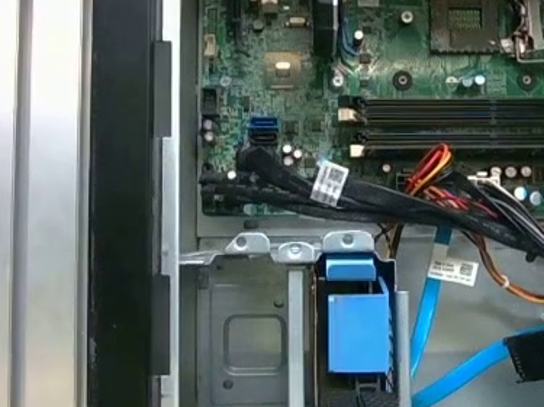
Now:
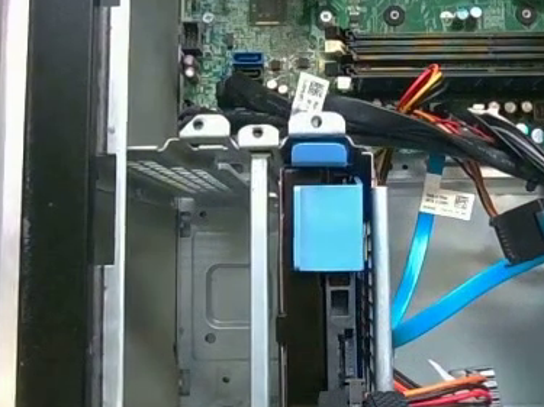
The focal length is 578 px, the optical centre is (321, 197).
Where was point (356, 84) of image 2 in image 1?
[367, 152]
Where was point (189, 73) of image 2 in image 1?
[208, 137]
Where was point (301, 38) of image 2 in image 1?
[314, 101]
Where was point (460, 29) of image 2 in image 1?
[464, 95]
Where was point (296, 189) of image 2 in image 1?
[330, 298]
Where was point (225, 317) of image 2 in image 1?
[241, 364]
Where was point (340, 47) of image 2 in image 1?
[352, 115]
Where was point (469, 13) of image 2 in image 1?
[473, 81]
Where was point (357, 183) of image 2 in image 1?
[383, 291]
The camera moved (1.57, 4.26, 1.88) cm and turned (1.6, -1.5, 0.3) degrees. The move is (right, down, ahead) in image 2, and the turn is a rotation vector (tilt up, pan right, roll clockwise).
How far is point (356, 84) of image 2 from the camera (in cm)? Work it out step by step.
Match in image 1: (367, 152)
Lens distortion: small
Corrected for the turn = (367, 152) rotated by (-1.6, 1.5, -0.3) degrees = (382, 168)
Shift in y = 168 − 84 = 84 px
Pixels from centre = 168 − 197 = -29 px
Depth = (focal length × move down − pixels from centre × move ahead) / shift = (578 × 4.26 − (-29) × 1.88) / 84 = (2462.28 − (-54.52)) / 84 = 2516.8 / 84 = 30.0 cm
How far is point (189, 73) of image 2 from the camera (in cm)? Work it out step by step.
Match in image 1: (208, 137)
Lens distortion: small
Corrected for the turn = (208, 137) rotated by (-1.6, 1.5, -0.3) degrees = (224, 154)
Shift in y = 154 − 73 = 81 px
Pixels from centre = 154 − 197 = -43 px
Depth = (focal length × move down − pixels from centre × move ahead) / shift = (578 × 4.26 − (-43) × 1.88) / 81 = (2462.28 − (-80.84)) / 81 = 2543.12 / 81 = 31.4 cm
